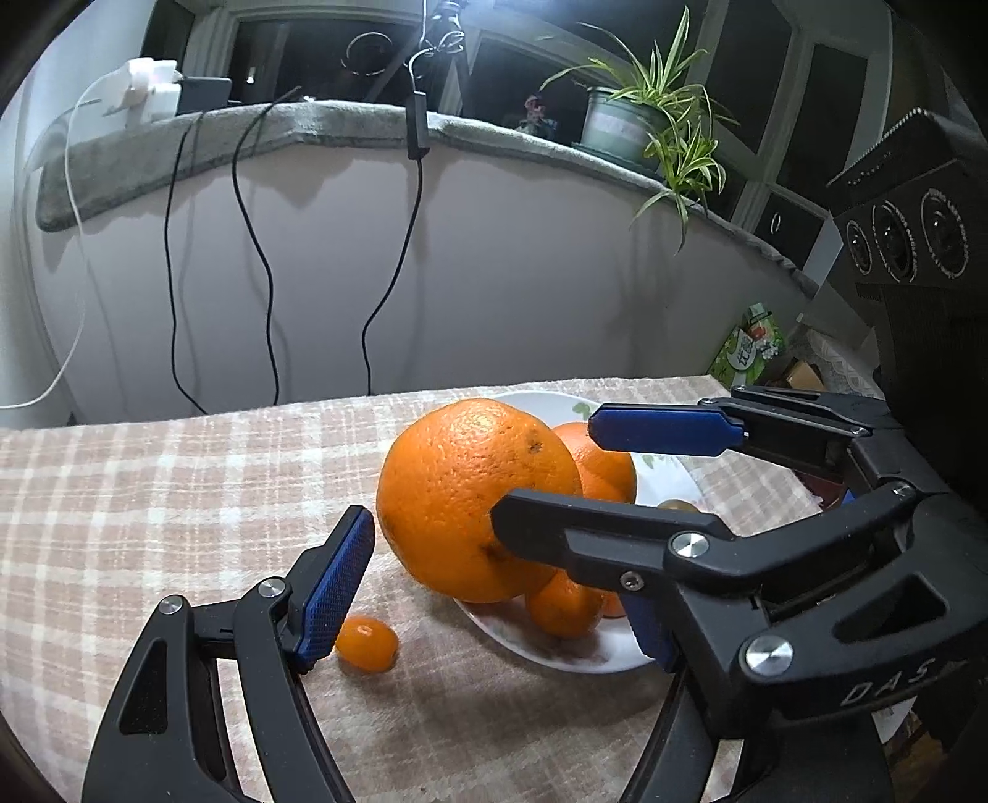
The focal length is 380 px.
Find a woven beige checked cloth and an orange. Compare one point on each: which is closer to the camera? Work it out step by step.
Woven beige checked cloth: at (173, 528), depth ≈ 14.3 cm
Orange: at (447, 469), depth ≈ 11.1 cm
Compare the depths: 11.1 < 14.3
Closer: orange
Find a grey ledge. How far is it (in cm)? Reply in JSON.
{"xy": [334, 123], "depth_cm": 23.8}
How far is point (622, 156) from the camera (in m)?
0.414
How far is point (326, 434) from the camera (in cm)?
22.4
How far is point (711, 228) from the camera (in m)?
0.487
